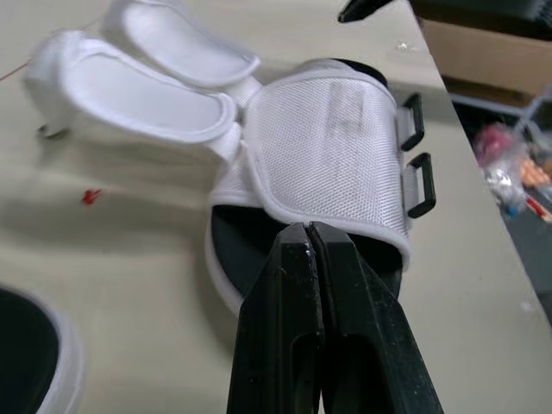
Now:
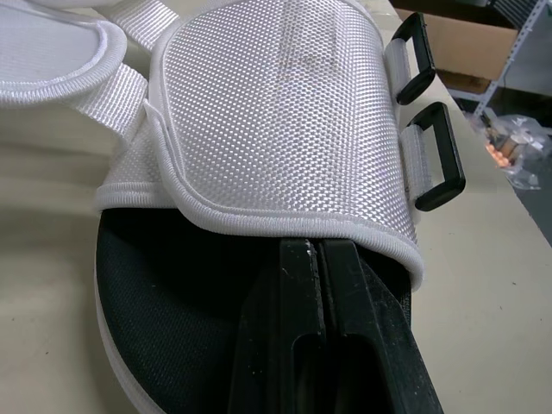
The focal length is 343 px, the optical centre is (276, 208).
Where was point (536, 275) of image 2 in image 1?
[497, 271]
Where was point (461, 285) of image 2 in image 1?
[439, 273]
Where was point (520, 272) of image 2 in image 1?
[485, 269]
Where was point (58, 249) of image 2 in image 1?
[177, 231]
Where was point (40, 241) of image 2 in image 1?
[166, 225]
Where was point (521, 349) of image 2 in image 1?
[472, 316]
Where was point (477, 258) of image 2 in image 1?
[455, 256]
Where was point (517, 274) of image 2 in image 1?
[483, 270]
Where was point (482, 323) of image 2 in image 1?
[449, 298]
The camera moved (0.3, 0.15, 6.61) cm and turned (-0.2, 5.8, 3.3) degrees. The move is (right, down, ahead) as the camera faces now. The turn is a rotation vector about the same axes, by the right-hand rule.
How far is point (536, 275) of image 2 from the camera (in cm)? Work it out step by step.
Same point in image 1: (497, 271)
Lens distortion: small
Corrected for the turn = (497, 271) rotated by (0.2, -5.8, -3.3) degrees = (454, 255)
Shift in x = 454 - 536 = -82 px
Pixels from centre = 454 - 276 = 178 px
Depth = (focal length * move right - pixels from centre * move ahead) / shift = (343 * 0.3 - 178 * 6.61) / (-82) = (102.9 - 1176.58) / (-82) = -1073.68 / (-82) = 13.1 cm
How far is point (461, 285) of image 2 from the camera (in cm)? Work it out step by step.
Same point in image 1: (439, 273)
Lens distortion: small
Corrected for the turn = (439, 273) rotated by (0.2, -5.8, -3.3) degrees = (401, 261)
Shift in x = 401 - 461 = -60 px
Pixels from centre = 401 - 276 = 125 px
Depth = (focal length * move right - pixels from centre * move ahead) / shift = (343 * 0.3 - 125 * 6.61) / (-60) = (102.9 - 826.25) / (-60) = -723.35 / (-60) = 12.1 cm
